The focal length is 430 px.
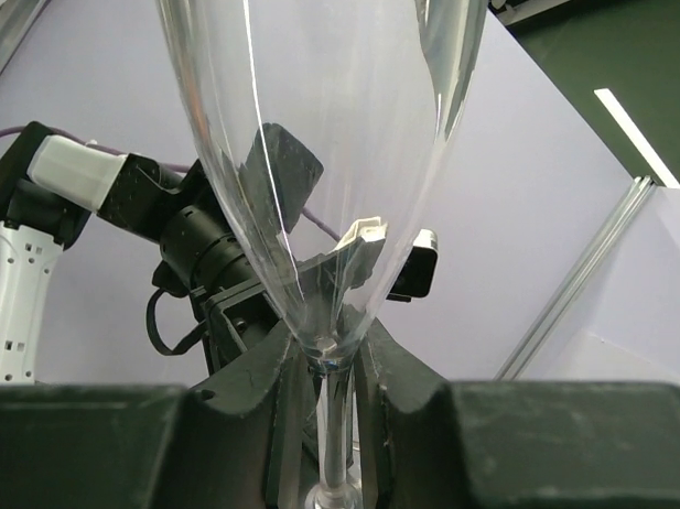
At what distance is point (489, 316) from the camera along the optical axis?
887 millimetres

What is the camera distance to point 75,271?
2.165 feet

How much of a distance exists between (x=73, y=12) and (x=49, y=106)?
0.134 m

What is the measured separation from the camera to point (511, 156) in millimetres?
828

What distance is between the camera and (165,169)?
0.323 m

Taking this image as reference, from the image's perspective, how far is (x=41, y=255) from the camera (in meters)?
0.445

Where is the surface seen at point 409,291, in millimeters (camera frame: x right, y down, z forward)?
(47, 25, 296)

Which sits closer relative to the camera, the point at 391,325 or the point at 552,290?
the point at 391,325

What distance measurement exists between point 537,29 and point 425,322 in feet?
9.820

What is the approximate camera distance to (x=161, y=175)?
31.5 centimetres

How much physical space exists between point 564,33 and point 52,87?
314.7 cm

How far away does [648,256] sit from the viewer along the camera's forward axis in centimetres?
86.3

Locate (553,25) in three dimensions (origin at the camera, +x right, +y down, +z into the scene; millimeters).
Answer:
(1437, -1536, 2923)

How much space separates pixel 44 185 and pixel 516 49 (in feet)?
2.536

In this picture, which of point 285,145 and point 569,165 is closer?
point 285,145

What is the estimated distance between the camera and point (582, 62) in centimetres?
266.3

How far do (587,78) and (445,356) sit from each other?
8.111ft

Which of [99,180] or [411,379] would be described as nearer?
[411,379]

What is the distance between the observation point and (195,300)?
261 mm

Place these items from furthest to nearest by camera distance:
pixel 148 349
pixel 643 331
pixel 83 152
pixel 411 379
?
pixel 643 331, pixel 148 349, pixel 83 152, pixel 411 379

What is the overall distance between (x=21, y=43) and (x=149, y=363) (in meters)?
0.504

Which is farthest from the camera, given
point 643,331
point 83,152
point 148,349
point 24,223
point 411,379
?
point 643,331

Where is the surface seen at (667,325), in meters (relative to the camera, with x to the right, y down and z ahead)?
(0.585, 0.127, 0.768)
